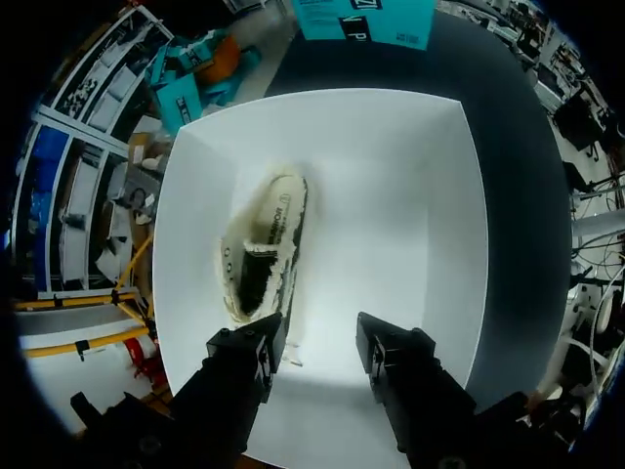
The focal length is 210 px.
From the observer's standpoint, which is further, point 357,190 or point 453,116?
point 357,190

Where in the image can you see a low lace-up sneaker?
(267, 248)

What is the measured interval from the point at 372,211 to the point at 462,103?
11.84 inches

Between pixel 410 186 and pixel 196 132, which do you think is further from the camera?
pixel 410 186

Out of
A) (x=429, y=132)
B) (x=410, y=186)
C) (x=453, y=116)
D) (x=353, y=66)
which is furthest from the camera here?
(x=353, y=66)

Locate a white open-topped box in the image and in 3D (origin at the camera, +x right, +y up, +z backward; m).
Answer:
(411, 215), at (0.124, 0.031, -0.253)

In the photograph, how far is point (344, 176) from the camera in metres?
0.274

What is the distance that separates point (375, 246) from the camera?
10.13 inches

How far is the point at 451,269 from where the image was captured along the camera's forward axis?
17.5 centimetres

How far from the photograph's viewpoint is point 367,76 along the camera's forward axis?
29.4 centimetres

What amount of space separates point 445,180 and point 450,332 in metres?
0.156

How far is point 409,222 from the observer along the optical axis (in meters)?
0.252

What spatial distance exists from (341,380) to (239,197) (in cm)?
30.8

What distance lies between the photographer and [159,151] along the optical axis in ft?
3.512

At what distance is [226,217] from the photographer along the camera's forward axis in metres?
0.285

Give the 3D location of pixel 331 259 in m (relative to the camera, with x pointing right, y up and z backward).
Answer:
(0.018, -0.026, -0.265)

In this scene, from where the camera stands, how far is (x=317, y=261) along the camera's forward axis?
0.268 meters

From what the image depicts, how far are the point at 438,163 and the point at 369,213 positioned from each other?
0.111 metres

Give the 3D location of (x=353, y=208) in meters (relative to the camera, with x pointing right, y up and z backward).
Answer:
(0.046, 0.040, -0.267)
